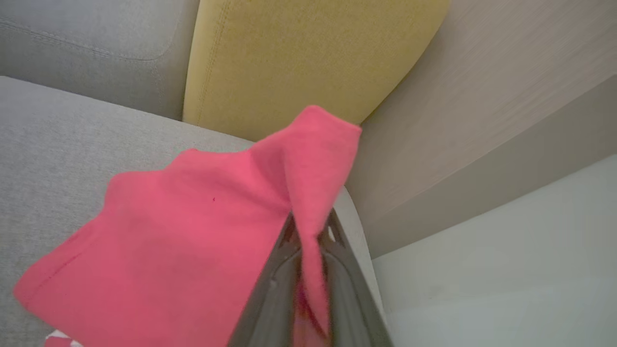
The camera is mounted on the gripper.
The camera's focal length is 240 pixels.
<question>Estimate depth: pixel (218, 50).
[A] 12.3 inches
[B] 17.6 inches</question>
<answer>A</answer>
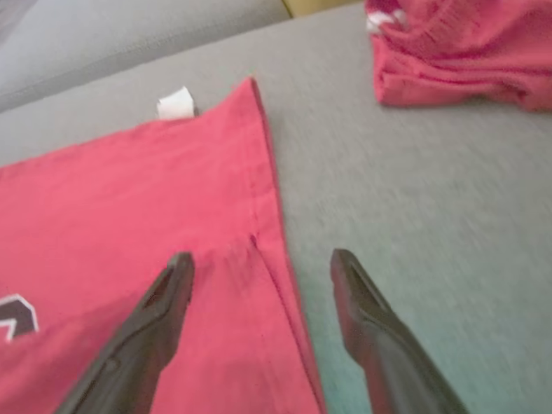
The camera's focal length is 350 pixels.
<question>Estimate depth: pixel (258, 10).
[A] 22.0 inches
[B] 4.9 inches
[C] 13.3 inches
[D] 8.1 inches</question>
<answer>A</answer>
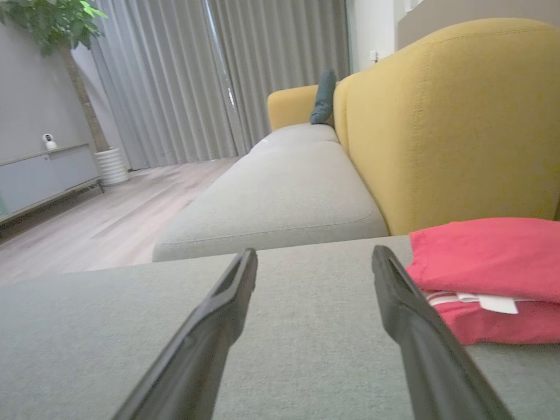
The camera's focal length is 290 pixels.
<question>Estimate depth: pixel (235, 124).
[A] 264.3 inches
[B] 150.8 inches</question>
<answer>B</answer>
